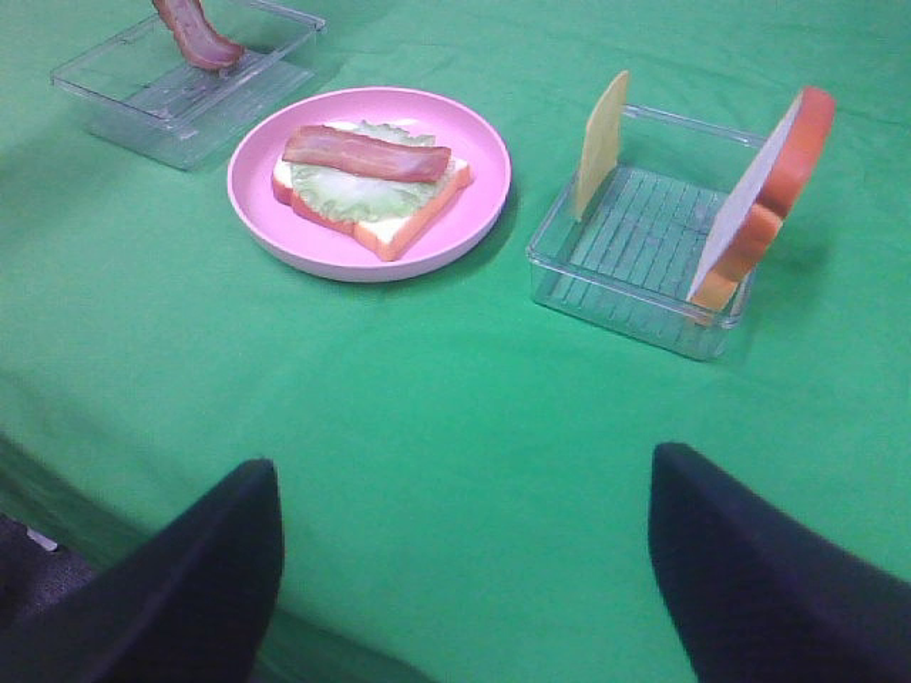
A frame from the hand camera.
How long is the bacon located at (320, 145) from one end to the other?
12.0 centimetres
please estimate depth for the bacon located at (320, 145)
52.7 centimetres
